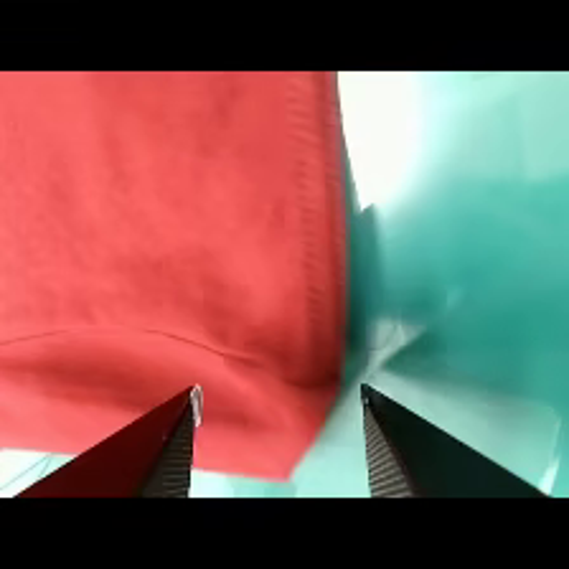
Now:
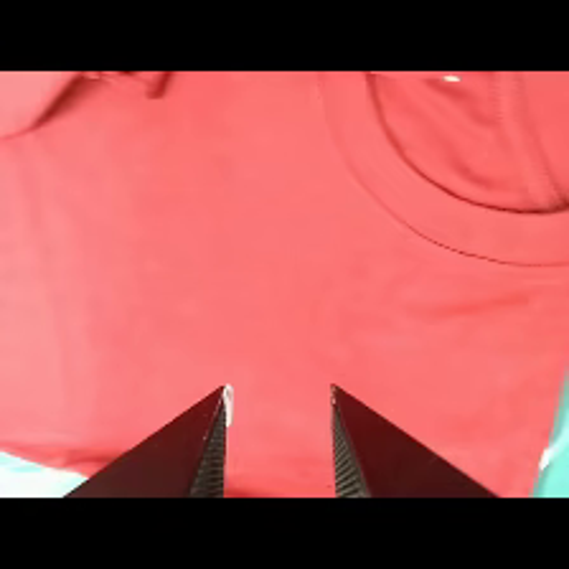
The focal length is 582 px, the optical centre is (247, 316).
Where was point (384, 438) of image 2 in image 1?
on the gripper
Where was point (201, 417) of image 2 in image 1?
on the gripper
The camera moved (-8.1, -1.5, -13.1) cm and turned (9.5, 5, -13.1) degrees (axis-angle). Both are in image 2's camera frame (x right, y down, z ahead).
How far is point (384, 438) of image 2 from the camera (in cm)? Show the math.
Match in image 1: it moves with the camera, so can't triangulate
Estimated depth ≈ 13.2 cm
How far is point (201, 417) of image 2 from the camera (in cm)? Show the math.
Match in image 1: it moves with the camera, so can't triangulate
Estimated depth ≈ 14.2 cm
